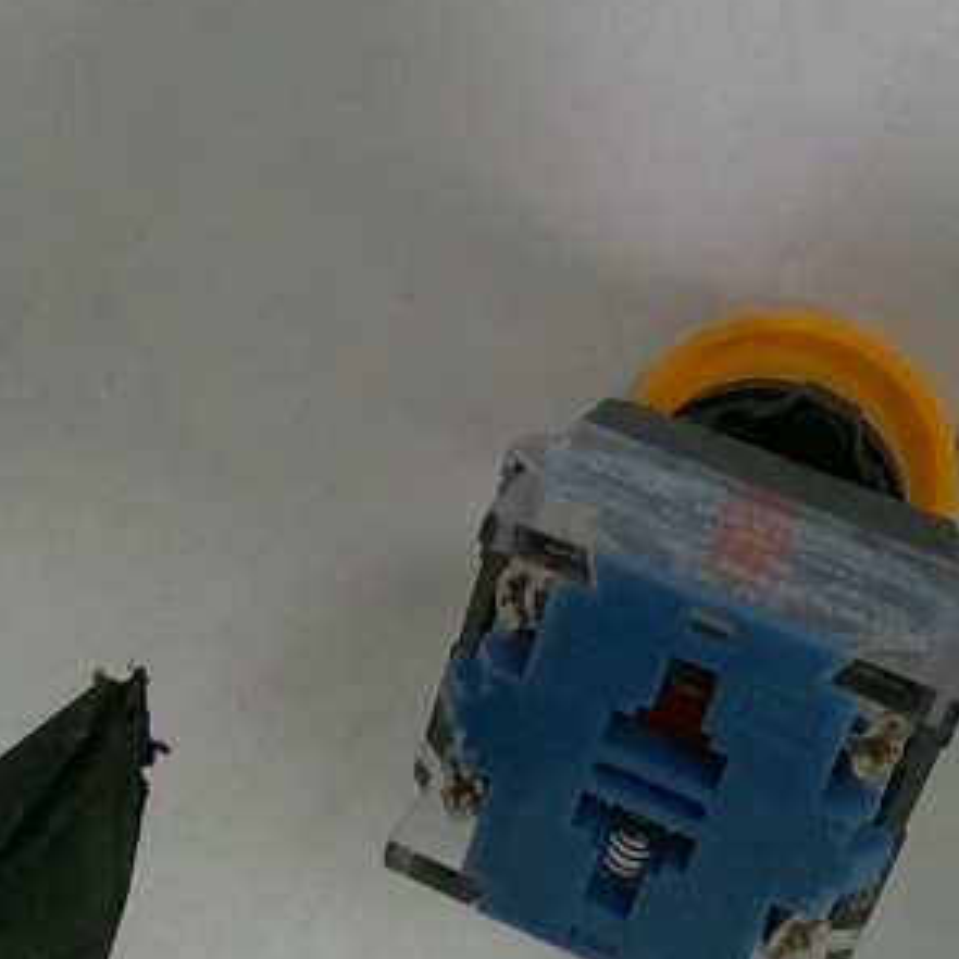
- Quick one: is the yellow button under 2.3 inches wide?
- yes
